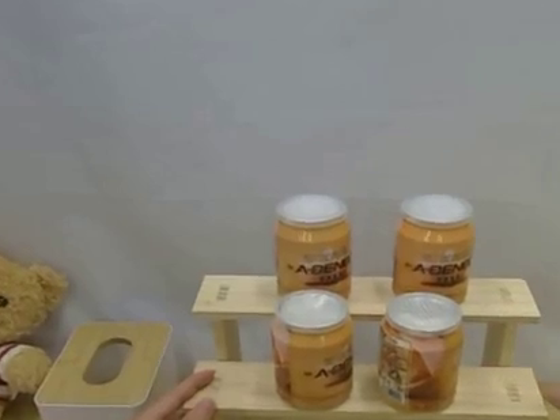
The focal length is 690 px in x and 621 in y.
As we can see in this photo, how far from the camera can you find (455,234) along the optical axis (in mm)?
560

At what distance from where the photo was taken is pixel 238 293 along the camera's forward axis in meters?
0.618

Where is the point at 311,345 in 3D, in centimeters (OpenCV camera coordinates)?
(2.5, 11.5, 52.2)

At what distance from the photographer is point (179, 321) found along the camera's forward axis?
0.763 metres

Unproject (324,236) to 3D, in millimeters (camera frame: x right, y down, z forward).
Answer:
(37, 25, 568)

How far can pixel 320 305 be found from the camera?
534 millimetres

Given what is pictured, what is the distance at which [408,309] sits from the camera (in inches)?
20.63

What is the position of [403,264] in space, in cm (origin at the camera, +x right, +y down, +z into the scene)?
(10.3, 5.1, 57.3)

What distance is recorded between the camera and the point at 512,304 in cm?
58.2

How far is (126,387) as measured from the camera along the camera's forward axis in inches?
25.08

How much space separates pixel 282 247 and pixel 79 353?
252 millimetres

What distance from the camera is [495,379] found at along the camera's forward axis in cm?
57.3

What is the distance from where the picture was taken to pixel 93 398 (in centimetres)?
62.5
